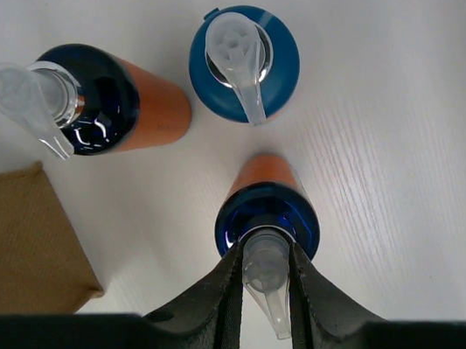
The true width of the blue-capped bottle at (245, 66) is 54 mm.
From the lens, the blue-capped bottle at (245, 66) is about 125 mm away.
